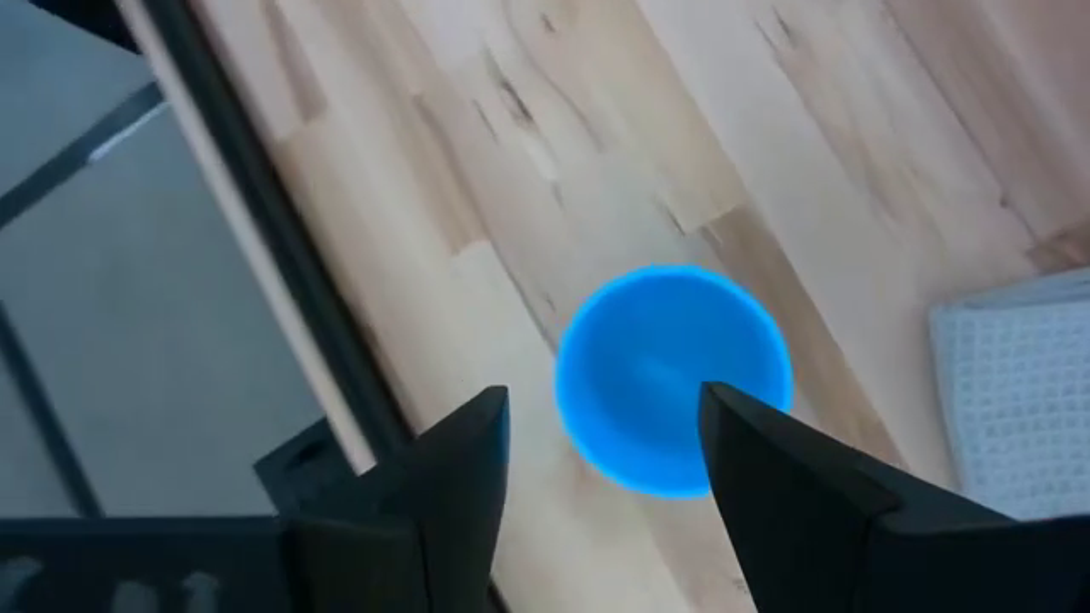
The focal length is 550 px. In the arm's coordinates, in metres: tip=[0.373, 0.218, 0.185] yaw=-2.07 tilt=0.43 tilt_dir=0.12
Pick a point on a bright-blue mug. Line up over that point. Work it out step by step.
Bright-blue mug: at (671, 331)
Where the gripper would land: (664, 349)
Error right in the picture ≈ 0.004 m
Error up in the picture ≈ 0.010 m
Picture right, in the arm's axes = (cos(yaw), sin(yaw)) = (cos(-2.07), sin(-2.07)) = (-0.479, -0.878)
Picture up, in the arm's axes = (-sin(yaw), cos(yaw)) = (0.878, -0.479)
Move = error right * picture right + error up * picture up = 0.004 * (-0.479, -0.878) + 0.010 * (0.878, -0.479) = (0.007, -0.008) m
New position = tip + move = (0.373, 0.218) + (0.007, -0.008) = (0.380, 0.210) m
Length of the move = sqrt(0.007^2 + (-0.008)^2) = 0.011 m
Lined up before moving (within 0.02 m)? 0.011 < 0.02, so yes
